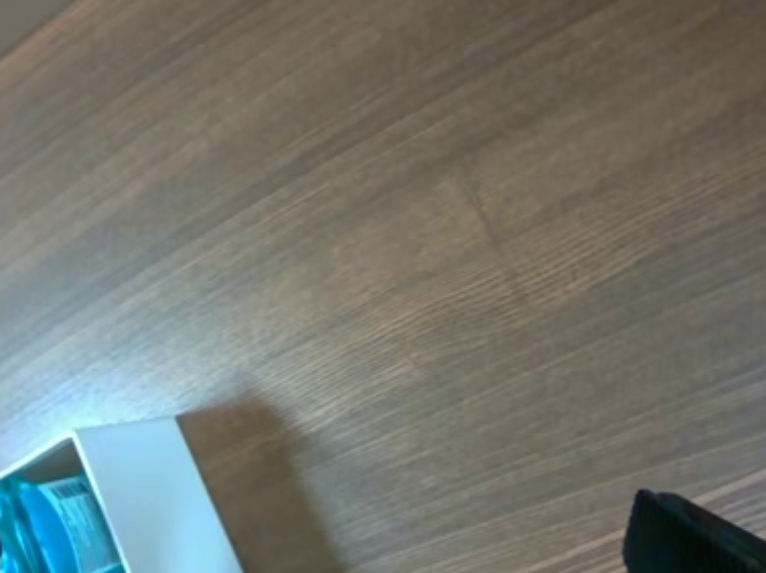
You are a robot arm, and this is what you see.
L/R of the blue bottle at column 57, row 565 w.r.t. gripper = left
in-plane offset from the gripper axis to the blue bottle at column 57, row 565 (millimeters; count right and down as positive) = [-140, 202]
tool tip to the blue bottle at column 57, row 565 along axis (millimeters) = 170
